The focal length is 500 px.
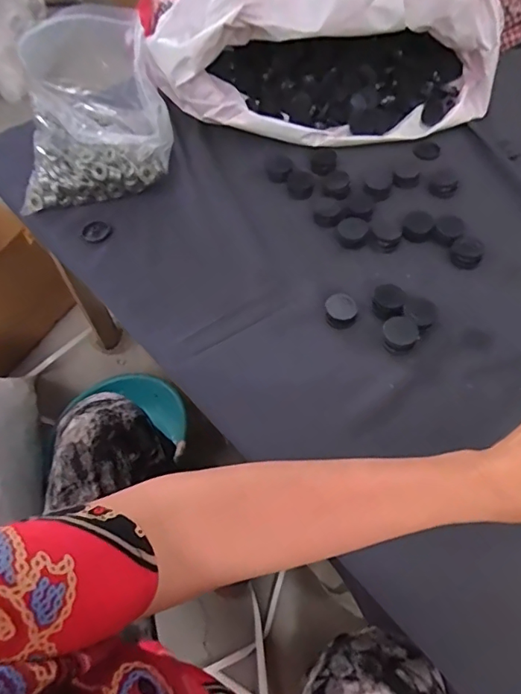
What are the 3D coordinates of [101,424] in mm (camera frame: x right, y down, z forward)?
(-164, 80, 519)

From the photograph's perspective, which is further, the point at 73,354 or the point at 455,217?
the point at 73,354

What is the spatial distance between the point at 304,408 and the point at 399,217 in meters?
0.271

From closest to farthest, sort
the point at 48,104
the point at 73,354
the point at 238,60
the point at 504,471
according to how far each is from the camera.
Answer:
1. the point at 504,471
2. the point at 48,104
3. the point at 238,60
4. the point at 73,354

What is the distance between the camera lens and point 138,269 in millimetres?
559

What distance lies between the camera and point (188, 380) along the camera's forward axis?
0.484m

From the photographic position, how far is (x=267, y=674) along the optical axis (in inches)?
30.00

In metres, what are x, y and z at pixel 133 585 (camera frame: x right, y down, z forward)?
(-0.070, 0.132, 0.280)

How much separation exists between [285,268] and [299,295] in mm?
39

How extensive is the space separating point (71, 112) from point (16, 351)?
61.7 cm

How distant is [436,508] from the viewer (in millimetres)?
334

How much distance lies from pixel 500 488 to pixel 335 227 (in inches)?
14.22

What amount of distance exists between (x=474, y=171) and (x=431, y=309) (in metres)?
0.251

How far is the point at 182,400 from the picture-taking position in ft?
3.007

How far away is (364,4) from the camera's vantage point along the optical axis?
1.960 feet

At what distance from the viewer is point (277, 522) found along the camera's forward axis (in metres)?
0.330

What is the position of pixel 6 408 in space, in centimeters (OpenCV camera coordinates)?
(-39.9, 9.6, 79.1)

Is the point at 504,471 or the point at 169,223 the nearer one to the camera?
the point at 504,471

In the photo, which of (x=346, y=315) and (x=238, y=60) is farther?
(x=238, y=60)

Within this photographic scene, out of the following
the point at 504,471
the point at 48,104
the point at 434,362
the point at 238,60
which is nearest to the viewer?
the point at 504,471

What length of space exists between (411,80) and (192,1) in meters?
0.330

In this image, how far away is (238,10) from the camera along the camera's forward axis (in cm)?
58.0

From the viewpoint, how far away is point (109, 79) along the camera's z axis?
707 mm
